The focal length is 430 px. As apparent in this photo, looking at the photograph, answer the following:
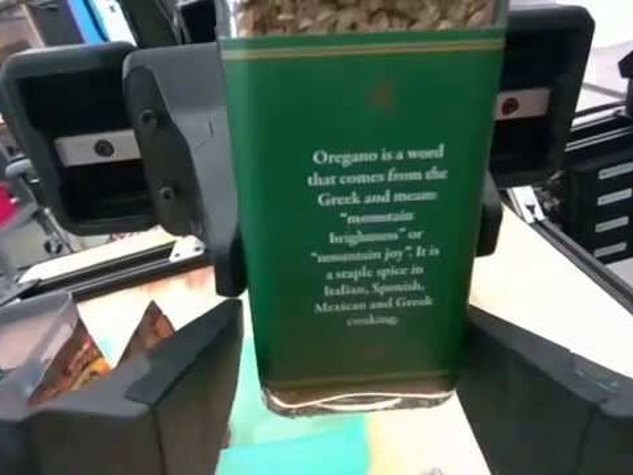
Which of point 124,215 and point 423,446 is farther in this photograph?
point 423,446

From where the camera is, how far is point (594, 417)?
0.058m

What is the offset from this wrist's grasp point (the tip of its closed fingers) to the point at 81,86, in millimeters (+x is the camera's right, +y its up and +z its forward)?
(-80, 67, 20)

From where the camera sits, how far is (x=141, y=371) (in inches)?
2.63

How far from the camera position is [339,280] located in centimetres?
7.8

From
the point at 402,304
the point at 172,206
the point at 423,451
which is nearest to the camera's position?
the point at 402,304

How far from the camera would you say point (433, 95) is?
6.7 centimetres

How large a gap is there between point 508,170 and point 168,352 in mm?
141

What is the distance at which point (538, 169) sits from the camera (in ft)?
0.533

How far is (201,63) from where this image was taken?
0.397 feet

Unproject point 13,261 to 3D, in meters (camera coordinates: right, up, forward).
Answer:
(-2.134, -0.172, 2.925)

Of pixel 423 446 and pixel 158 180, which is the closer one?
pixel 158 180

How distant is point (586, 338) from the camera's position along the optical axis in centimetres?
34.0

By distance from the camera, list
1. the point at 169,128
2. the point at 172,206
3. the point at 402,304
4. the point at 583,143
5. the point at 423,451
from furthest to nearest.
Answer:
the point at 583,143 > the point at 423,451 > the point at 172,206 > the point at 169,128 > the point at 402,304

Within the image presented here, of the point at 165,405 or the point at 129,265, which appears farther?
the point at 129,265

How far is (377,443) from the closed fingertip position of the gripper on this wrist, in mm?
239

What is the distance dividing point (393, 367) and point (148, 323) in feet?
0.828

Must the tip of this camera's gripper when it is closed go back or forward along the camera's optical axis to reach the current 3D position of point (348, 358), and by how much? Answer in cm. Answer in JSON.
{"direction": "back", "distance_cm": 2.5}

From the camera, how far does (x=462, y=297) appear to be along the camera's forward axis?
82mm

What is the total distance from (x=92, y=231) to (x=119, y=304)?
1.517 ft

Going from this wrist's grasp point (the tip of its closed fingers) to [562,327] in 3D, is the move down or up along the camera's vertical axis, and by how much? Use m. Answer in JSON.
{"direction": "down", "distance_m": 0.054}

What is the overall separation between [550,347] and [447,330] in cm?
1.8

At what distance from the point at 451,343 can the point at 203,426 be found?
0.050 metres

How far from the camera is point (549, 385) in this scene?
2.61 inches

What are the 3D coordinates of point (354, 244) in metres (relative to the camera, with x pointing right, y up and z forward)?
(0.007, -0.001, 0.076)

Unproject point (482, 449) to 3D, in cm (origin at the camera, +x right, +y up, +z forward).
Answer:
(3.4, -4.3, 8.7)
